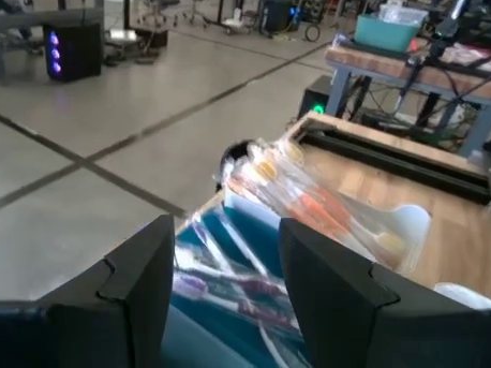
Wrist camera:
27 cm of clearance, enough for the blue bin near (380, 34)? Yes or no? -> Yes.
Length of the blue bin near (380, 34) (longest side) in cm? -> About 24 cm.
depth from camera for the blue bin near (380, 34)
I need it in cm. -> About 154 cm.
